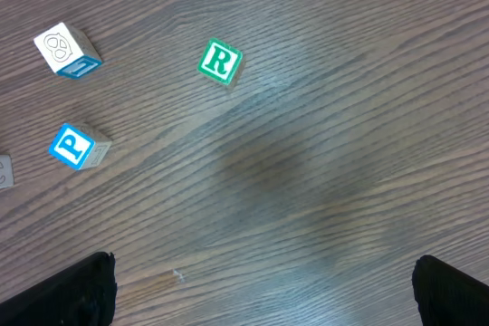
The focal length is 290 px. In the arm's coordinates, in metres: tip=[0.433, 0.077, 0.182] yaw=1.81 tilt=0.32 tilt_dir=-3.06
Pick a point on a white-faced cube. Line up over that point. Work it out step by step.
White-faced cube: at (62, 43)
Where the gripper would land: (263, 176)
Gap right in the picture: about -0.160 m
Gap up in the picture: about 0.112 m
Picture right, in the arm's axes = (cos(yaw), sin(yaw)) = (cos(1.81), sin(1.81)) = (-0.237, 0.972)
Picture up, in the arm's axes = (-sin(yaw), cos(yaw)) = (-0.972, -0.237)
Move = gap right * picture right + gap up * picture up = -0.160 * (-0.237, 0.972) + 0.112 * (-0.972, -0.237) = (-0.071, -0.182) m
Goal = tip + move = (0.433, 0.077) + (-0.071, -0.182) = (0.362, -0.105) m
Distance to move = sqrt((-0.071)^2 + (-0.182)^2) = 0.195 m
Lined up already (within 0.02 m)? 0.195 >= 0.02, so no
